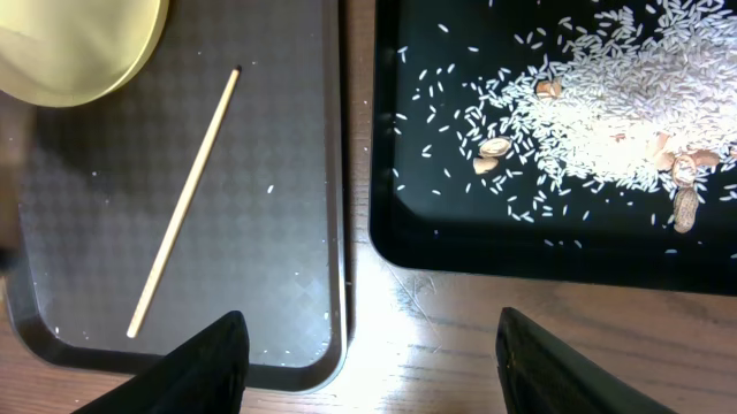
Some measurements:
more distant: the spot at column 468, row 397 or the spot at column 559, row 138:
spot at column 468, row 397
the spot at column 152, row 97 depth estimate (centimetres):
27.5
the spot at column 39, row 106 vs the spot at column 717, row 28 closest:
spot at column 717, row 28
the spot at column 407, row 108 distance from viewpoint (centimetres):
24.7
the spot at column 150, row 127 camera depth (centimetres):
27.9
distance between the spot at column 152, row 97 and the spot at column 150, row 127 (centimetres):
2.2
